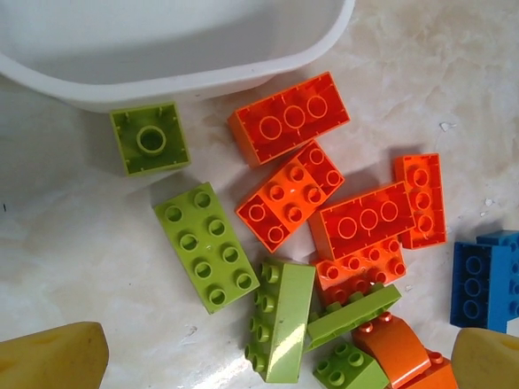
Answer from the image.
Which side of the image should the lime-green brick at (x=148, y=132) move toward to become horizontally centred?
right
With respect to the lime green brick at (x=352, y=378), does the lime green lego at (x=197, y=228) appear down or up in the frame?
up
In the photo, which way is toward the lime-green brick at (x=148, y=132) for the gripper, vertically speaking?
up
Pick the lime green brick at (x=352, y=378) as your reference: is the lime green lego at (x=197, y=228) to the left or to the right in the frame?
left
